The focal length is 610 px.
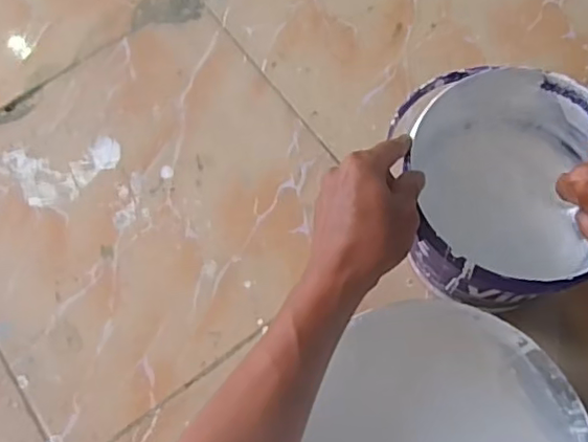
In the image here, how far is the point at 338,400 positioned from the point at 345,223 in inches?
7.03

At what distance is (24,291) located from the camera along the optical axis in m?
0.679

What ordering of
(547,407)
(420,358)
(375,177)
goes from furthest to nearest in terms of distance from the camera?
(420,358)
(547,407)
(375,177)

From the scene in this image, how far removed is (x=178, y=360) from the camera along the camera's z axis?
642 mm

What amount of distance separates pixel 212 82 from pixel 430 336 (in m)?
0.404

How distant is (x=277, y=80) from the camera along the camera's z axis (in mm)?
730

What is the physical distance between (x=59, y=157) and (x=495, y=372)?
0.525 metres

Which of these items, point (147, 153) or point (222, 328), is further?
point (147, 153)

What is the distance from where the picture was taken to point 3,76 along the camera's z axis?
2.501 feet

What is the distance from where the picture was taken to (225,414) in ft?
1.058

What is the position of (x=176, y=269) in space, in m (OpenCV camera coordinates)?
(-0.124, 0.051, 0.670)

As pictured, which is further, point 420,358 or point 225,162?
point 225,162

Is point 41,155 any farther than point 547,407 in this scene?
Yes

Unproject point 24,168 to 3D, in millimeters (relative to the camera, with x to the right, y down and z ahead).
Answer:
(-306, -62, 722)

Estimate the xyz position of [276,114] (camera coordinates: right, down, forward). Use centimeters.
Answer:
(-1.9, -12.5, 71.6)

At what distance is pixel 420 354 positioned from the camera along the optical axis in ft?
1.702

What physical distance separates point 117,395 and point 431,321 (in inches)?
12.84

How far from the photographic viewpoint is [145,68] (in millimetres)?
753

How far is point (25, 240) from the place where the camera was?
2.281 feet

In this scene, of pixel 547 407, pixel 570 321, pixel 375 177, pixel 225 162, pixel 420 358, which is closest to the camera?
pixel 375 177

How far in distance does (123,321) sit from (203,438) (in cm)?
37.2

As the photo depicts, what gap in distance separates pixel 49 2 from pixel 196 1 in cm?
18.7

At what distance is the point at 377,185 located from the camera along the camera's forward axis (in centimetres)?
40.9
